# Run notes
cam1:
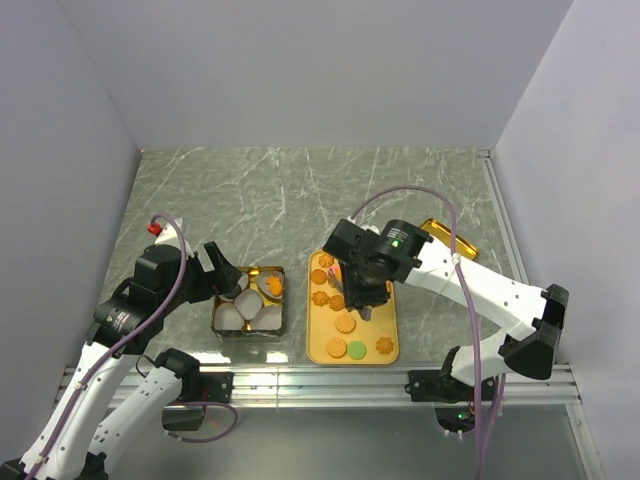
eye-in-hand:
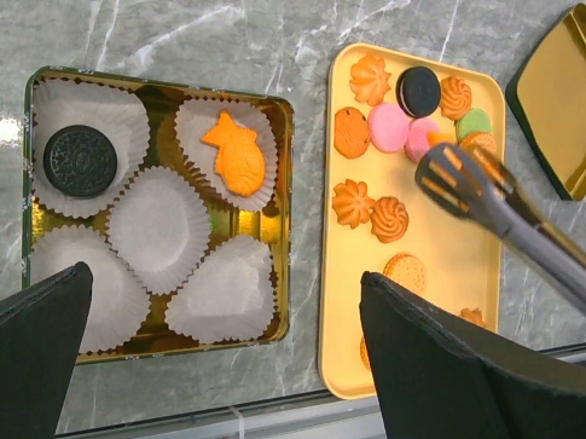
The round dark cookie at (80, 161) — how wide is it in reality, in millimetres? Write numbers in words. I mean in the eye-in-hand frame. Forty-five millimetres.
